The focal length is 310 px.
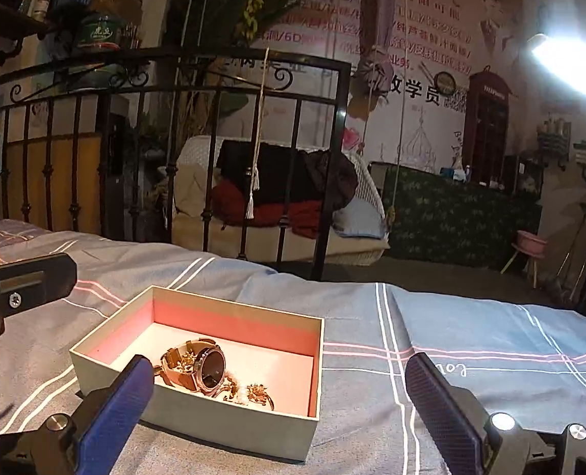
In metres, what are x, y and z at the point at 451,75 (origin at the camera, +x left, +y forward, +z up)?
(-1.561, 2.519, 1.626)

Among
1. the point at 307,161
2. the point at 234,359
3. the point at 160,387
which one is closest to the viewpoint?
the point at 160,387

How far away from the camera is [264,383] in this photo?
273 mm

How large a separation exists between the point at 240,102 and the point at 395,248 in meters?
1.706

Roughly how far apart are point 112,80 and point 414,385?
1019 millimetres

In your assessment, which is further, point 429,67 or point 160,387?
point 429,67

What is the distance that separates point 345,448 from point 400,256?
7.791ft

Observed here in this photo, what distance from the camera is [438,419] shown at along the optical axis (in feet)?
0.259

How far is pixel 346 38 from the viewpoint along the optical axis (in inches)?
92.95

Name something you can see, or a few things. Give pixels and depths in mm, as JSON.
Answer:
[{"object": "box", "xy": [228, 426], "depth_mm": 184}, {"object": "watch", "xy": [202, 365], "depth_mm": 240}]

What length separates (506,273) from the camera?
2.492m

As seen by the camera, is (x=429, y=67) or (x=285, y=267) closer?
(x=285, y=267)

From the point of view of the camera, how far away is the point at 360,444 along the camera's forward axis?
199 millimetres

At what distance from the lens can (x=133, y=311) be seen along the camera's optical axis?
294mm

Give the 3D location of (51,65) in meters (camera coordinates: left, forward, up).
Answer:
(0.748, 0.665, 0.577)

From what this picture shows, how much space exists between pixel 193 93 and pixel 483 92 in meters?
2.680

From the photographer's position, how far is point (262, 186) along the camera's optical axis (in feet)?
5.216

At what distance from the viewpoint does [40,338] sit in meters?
0.241
